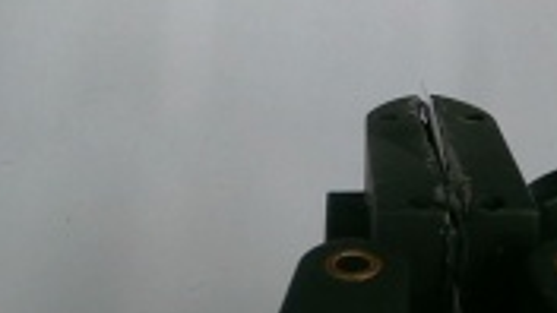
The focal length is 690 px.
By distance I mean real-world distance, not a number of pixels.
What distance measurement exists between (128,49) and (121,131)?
0.098ft

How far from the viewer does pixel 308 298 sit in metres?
0.068

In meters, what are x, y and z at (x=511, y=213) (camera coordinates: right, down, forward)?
(0.027, 0.007, 0.078)

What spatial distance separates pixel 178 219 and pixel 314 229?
4.8 centimetres

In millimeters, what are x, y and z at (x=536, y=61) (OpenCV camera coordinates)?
(103, -38, 263)

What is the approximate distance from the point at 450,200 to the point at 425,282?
1.1cm

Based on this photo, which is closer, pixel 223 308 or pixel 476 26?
pixel 223 308

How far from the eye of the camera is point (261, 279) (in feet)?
0.804

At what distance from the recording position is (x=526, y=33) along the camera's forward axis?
10.41 inches

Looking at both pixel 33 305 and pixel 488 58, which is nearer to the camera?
pixel 33 305

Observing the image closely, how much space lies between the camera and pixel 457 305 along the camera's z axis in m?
0.081

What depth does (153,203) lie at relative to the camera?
24.6cm

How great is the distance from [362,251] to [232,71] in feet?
0.611

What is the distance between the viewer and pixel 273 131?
25.3 cm

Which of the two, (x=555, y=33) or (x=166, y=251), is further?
(x=555, y=33)

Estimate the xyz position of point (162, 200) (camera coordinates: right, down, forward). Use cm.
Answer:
(-3.9, 1.5, 24.7)

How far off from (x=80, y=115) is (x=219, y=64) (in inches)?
2.02

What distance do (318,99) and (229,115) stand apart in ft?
0.108

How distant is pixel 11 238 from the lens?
0.794 ft

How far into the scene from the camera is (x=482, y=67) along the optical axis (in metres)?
0.261

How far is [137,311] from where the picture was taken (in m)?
0.241
